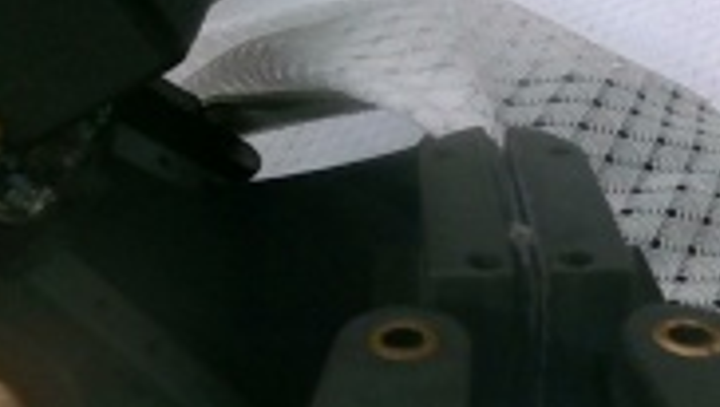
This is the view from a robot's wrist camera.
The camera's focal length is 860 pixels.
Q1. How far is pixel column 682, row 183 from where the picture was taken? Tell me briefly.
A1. I'd estimate 14.8 centimetres.

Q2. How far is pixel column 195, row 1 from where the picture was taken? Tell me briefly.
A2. I'd estimate 11.9 centimetres.

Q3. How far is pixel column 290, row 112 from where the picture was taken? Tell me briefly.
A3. I'd estimate 17.5 centimetres.

